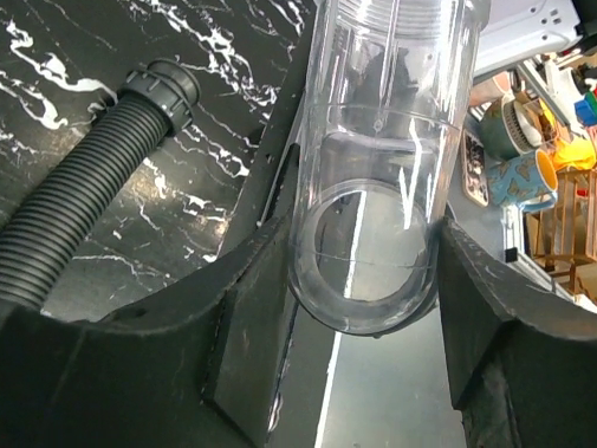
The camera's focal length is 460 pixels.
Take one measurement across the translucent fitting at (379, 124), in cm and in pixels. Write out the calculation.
True span ≈ 4.7 cm
Edges: (304, 110), (459, 140)
Span in pixels = √((459 - 304)² + (140 - 110)²) = 158 px
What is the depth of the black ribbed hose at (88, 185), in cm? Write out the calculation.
True span ≈ 4.6 cm
Edges: (60, 163), (109, 202)
Span in pixels = √((109 - 60)² + (202 - 163)²) = 63 px
Distance = focal length × true span / span in pixels = 460 × 4.6 / 63 = 33.6 cm
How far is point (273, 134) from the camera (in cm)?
55.6
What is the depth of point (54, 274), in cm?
31.2
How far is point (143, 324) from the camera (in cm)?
6.5
